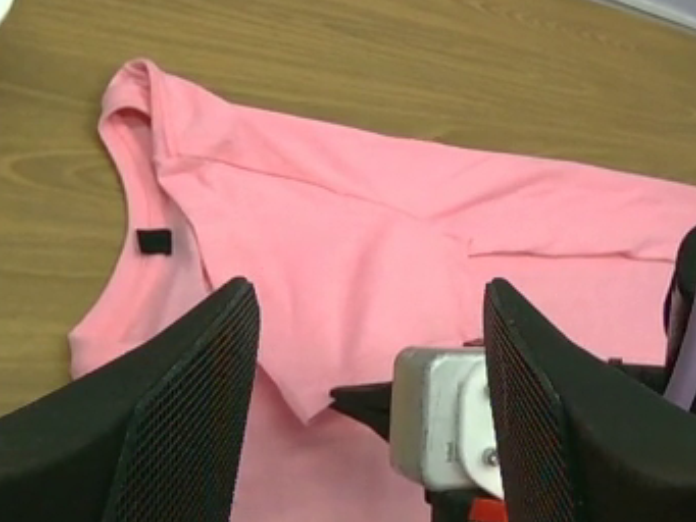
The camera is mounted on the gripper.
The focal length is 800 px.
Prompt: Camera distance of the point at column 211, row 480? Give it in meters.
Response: I'd say 0.116 meters.

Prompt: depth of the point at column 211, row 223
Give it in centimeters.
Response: About 46.7 centimeters from the camera.

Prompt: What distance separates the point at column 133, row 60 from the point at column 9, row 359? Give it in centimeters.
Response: ~19.8 centimeters

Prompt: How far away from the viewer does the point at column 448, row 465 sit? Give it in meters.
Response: 0.236 meters.

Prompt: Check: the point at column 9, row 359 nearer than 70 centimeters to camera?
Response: Yes.

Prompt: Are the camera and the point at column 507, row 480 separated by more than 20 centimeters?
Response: No.

